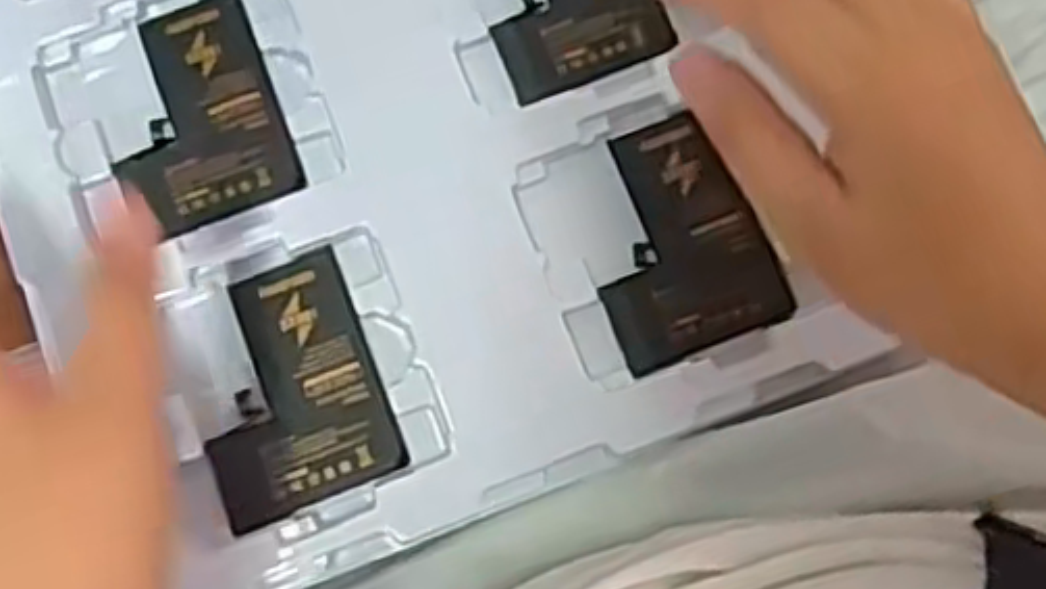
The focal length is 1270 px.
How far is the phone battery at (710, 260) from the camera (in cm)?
42.9
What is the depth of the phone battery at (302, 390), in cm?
41.8
